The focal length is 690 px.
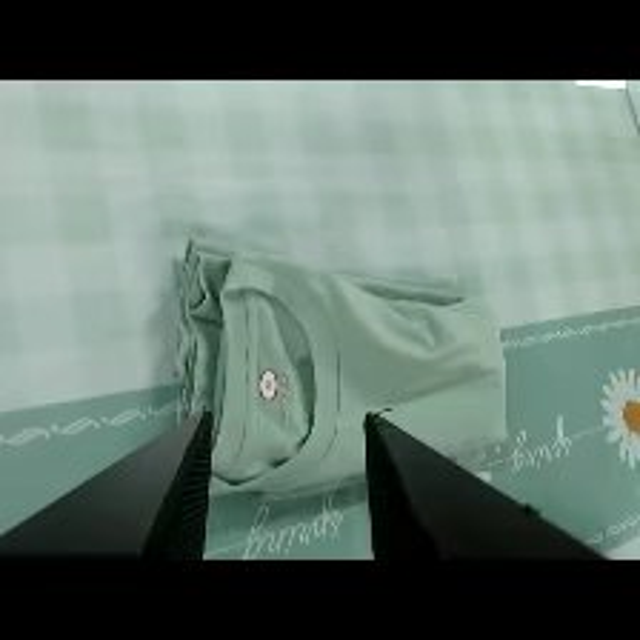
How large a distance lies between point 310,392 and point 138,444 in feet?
0.453

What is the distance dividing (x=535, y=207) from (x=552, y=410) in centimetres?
23.3

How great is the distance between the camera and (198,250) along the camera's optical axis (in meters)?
0.551

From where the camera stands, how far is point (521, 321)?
73.7cm

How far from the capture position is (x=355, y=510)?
0.579 metres

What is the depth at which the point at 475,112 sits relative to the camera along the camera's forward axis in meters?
0.768

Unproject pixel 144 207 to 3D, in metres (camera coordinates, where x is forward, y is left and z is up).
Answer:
(0.536, 0.120, 0.097)

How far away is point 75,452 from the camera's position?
46.8 centimetres

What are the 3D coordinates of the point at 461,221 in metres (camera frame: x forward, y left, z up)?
(0.719, -0.171, 0.115)

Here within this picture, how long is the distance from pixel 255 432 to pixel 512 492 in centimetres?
31.3

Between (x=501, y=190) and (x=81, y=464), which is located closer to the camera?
(x=81, y=464)

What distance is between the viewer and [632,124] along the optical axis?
0.931 m

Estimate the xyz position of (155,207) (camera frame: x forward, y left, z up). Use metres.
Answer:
(0.541, 0.112, 0.098)

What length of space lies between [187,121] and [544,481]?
499 millimetres

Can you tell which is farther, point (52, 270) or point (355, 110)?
point (355, 110)

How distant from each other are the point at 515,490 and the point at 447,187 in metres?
0.318

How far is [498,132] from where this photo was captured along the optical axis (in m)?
0.781

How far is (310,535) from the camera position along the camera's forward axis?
0.552 meters

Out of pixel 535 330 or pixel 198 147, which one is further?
pixel 535 330

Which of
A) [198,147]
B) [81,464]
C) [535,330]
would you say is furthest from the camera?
[535,330]

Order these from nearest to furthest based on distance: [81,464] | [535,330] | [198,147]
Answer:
[81,464] < [198,147] < [535,330]

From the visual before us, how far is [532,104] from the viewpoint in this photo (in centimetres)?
82.5

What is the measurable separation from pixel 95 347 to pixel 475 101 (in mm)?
521
